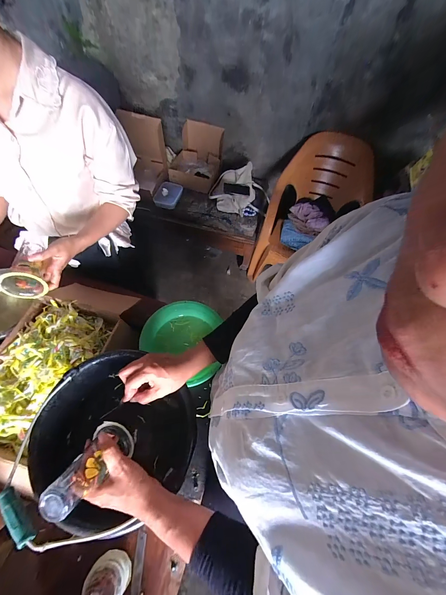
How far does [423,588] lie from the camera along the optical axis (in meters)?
0.13

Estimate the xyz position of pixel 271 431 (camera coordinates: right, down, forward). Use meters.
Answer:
(0.045, 0.123, 0.220)

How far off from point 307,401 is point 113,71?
175.8 centimetres

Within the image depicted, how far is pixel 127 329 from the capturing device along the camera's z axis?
0.62 metres

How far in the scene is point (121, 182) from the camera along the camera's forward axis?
0.59 m

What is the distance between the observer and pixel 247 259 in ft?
5.23

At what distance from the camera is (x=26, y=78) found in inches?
16.92

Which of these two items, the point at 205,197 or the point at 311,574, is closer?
the point at 311,574

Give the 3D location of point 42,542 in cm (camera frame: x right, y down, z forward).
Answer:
(-23.8, 32.3, 31.7)

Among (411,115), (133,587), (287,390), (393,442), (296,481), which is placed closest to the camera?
(393,442)

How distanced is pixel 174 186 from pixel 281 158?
2.427 feet

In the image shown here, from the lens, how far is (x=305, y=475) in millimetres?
188

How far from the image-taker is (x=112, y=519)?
34.7 centimetres

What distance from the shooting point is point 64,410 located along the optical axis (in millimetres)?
476

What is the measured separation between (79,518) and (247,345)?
1.155ft

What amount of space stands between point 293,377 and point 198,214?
136.5 centimetres

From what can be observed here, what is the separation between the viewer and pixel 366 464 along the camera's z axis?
161mm

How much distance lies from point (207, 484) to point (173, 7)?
155.1 centimetres

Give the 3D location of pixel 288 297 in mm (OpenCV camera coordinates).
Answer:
(77, 1, 285)

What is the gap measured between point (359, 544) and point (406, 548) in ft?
0.09

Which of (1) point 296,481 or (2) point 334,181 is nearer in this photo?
(1) point 296,481

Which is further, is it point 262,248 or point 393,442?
point 262,248

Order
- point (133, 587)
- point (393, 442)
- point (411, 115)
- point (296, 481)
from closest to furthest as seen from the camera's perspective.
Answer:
1. point (393, 442)
2. point (296, 481)
3. point (133, 587)
4. point (411, 115)
